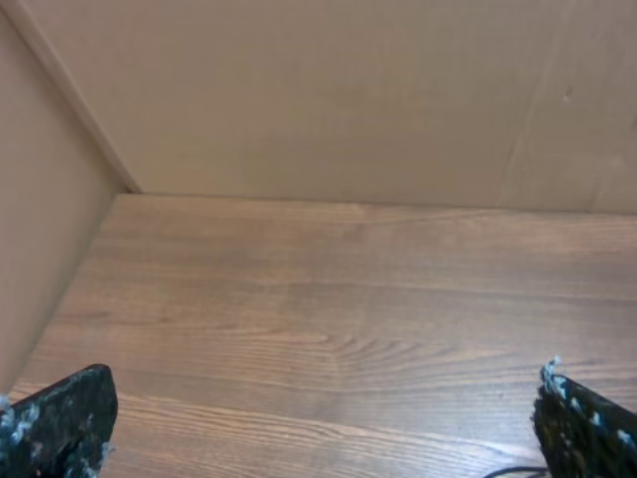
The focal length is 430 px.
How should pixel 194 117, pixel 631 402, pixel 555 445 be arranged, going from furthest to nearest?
1. pixel 194 117
2. pixel 631 402
3. pixel 555 445

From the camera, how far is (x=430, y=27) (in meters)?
0.512

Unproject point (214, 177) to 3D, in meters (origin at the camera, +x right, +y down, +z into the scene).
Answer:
(-0.193, -0.114, 0.808)

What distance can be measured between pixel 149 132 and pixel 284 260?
31.9 centimetres

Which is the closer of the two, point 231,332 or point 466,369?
point 466,369

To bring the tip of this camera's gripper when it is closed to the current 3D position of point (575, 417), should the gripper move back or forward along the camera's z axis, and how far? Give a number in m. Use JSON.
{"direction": "back", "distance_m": 0.017}

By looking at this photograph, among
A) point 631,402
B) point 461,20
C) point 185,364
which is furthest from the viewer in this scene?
point 185,364

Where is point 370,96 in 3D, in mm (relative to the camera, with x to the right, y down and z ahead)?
(74, -201, 606)

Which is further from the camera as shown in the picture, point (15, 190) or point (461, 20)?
point (15, 190)

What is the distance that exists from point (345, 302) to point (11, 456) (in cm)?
61.9

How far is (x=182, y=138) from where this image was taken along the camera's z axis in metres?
0.741

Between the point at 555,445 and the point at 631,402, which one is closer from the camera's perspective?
the point at 555,445

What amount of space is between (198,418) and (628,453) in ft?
2.026

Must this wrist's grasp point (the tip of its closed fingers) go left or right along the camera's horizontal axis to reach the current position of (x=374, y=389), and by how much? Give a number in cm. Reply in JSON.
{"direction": "right", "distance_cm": 7.6}

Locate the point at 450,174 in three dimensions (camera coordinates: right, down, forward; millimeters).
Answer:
(215, -105, 696)

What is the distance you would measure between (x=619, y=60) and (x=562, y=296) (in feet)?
1.068

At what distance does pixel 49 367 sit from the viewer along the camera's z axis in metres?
0.682

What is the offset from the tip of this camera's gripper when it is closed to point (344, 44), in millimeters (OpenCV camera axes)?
(31, -283, 457)

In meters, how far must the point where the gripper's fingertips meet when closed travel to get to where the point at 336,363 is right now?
0.545

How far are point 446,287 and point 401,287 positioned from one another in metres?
0.069

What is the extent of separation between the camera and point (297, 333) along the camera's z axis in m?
0.655

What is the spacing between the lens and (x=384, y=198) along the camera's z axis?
76.7 cm

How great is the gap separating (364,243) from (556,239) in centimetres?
31.2

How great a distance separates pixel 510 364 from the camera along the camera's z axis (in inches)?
22.93

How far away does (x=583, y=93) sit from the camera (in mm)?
542

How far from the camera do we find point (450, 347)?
23.95 inches

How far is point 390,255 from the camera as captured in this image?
71.2 cm
